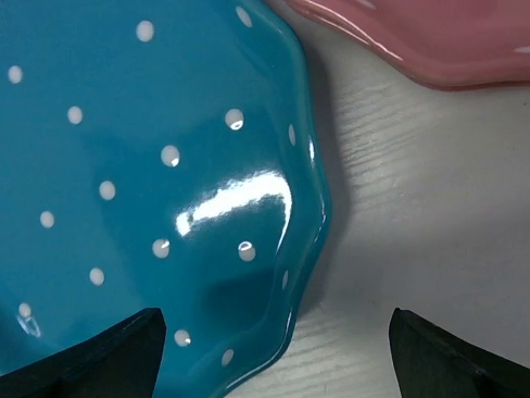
Operator: Would turning the camera left reduce the error in centring the teal plate located at (x=127, y=165)?
Robot: Yes.
Operator: Would rotating the camera to the right push the top pink plate located at (x=450, y=44) further from the centre of view?
Robot: No.
Operator: Which side of centre, left or right, is the only one the part of the top pink plate located at (x=450, y=44) is absent from?
Robot: Left.
